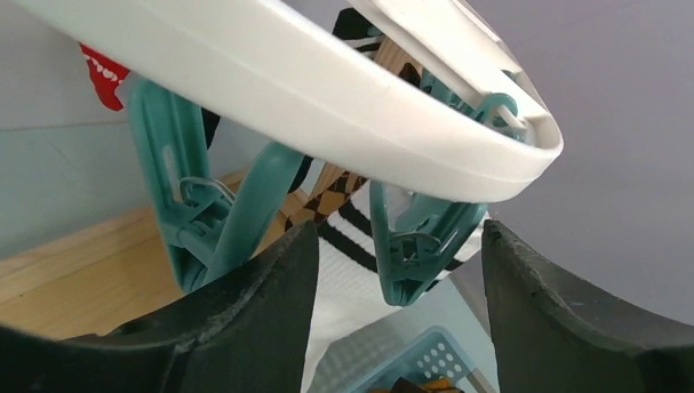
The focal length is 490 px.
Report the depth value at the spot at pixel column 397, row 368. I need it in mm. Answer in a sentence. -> The spot at pixel column 397, row 368 lies at roughly 562 mm from the camera.
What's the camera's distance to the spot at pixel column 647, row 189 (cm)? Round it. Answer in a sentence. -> The camera sees the spot at pixel column 647, row 189 at a depth of 54 cm.
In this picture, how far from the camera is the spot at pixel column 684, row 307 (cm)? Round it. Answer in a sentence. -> The spot at pixel column 684, row 307 sits 53 cm from the camera.
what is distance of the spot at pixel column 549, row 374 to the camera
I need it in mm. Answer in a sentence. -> The distance from the camera to the spot at pixel column 549, row 374 is 77 mm.
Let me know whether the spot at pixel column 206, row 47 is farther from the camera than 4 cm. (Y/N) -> Y.
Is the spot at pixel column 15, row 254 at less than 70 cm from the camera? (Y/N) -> Y.
